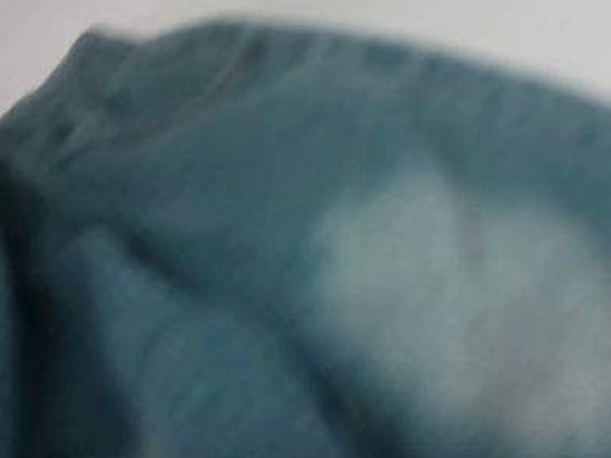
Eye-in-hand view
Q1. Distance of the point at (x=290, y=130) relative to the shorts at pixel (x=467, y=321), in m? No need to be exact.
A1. 0.15 m

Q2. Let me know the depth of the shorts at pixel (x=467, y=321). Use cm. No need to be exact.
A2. 35 cm

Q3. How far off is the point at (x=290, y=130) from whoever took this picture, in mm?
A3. 452 mm

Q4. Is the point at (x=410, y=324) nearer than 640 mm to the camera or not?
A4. yep

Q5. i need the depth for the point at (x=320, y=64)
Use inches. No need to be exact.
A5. 19 in

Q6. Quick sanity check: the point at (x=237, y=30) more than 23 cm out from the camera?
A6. yep

